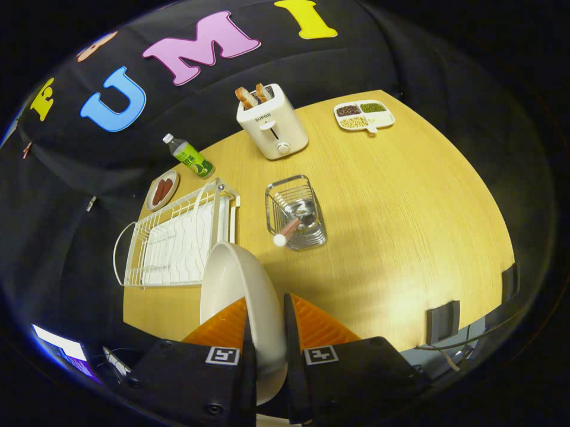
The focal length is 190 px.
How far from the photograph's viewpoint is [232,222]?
1.424 ft

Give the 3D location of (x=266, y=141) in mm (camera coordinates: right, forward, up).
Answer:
(-43, 438, 200)

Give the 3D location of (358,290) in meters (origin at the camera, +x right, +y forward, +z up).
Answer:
(0.113, 0.256, -0.130)

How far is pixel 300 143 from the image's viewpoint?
462 mm

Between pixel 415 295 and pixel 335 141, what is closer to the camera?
pixel 415 295

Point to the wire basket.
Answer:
(298, 210)

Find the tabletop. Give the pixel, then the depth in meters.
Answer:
(398,225), 0.283 meters

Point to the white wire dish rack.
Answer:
(173,238)

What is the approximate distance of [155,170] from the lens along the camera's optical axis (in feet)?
2.605

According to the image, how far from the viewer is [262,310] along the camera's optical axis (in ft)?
0.311

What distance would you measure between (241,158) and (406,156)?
466 mm

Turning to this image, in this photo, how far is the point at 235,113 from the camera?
2.136 feet

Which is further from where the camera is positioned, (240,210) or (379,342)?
(240,210)

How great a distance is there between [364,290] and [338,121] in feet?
1.595

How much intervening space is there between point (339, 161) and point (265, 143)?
183mm

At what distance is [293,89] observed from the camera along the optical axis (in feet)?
1.957

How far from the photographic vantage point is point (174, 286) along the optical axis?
0.418m

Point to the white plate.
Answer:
[238, 284]

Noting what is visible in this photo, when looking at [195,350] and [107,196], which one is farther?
[107,196]

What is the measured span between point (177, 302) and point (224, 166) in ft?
1.604

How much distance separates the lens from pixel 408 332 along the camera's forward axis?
179mm
